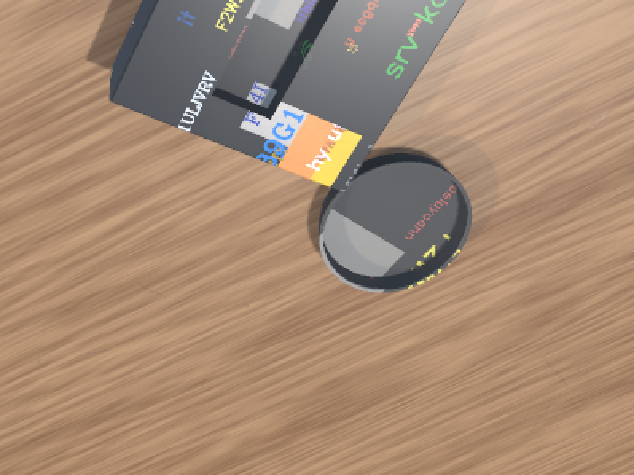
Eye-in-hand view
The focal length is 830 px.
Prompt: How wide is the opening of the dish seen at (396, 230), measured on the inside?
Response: 48 mm

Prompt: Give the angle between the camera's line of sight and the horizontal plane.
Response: 53 degrees

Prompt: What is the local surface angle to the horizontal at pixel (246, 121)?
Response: 0 degrees

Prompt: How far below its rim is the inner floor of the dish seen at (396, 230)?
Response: 6 mm

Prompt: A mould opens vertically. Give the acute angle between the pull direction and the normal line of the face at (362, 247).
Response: 0 degrees

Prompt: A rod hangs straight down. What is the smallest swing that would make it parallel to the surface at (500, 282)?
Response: 90 degrees

